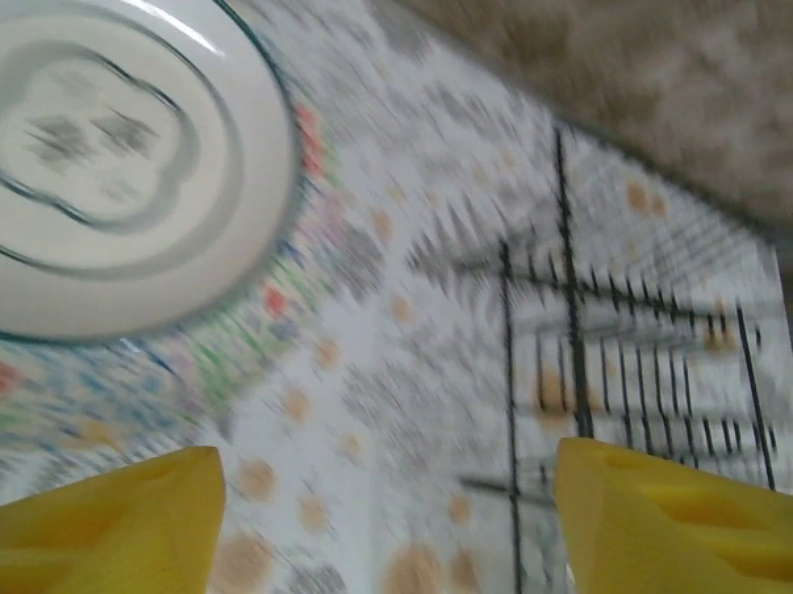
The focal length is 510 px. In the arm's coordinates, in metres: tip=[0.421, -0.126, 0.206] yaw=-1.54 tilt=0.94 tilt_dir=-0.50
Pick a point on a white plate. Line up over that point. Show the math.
White plate: pixel (125, 150)
Going straight down, the gripper lands at: (162, 455)
Error right in the image ≈ -0.038 m
Error up in the image ≈ 0.140 m
Image right, in the arm's axes = (cos(yaw), sin(yaw)) = (cos(-1.54), sin(-1.54)) = (0.031, -1.000)
Image up, in the arm's axes = (-sin(yaw), cos(yaw)) = (1.000, 0.031)
Move = error right * image right + error up * image up = -0.038 * (0.031, -1.000) + 0.140 * (1.000, 0.031) = (0.139, 0.042) m
Target = tip + move = (0.421, -0.126) + (0.139, 0.042) = (0.560, -0.084) m
Distance to move = sqrt(0.139^2 + 0.042^2) = 0.145 m
Lined up already (within 0.02 m)? 0.145 >= 0.02, so no
